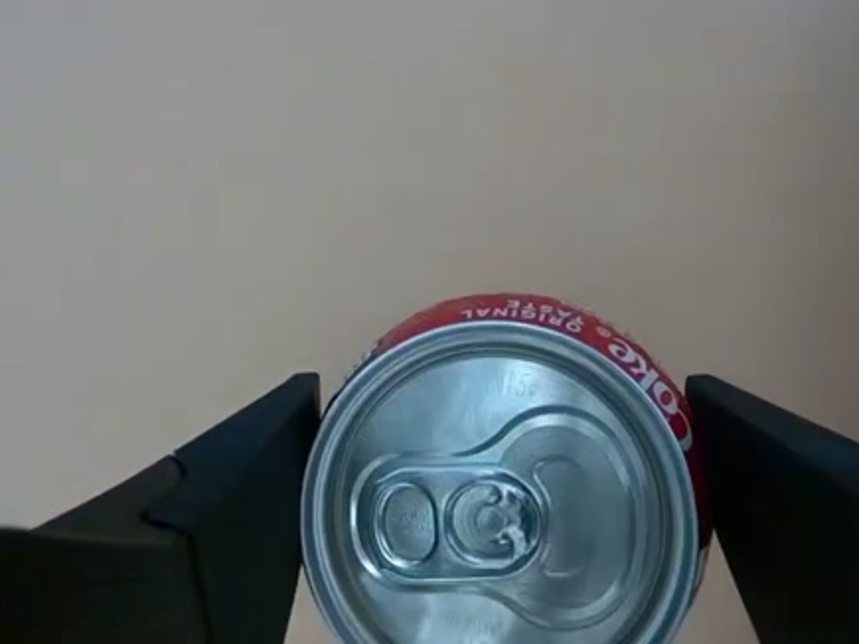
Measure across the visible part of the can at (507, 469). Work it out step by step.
Actual size ≈ 5.4 cm
Edge pixels: (307, 469), (700, 469)
Size in pixels = 700 - 307 = 393 px
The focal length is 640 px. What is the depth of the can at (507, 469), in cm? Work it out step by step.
Depth = focal length * actual size / size in pixels = 640 * 5.4 / 393 = 8.8 cm
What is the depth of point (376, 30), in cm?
23.9
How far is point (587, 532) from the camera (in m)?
0.09
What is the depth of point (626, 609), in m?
0.09
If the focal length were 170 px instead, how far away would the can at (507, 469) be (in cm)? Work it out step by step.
Depth = focal length * actual size / size in pixels = 170 * 5.4 / 393 = 2.3 cm
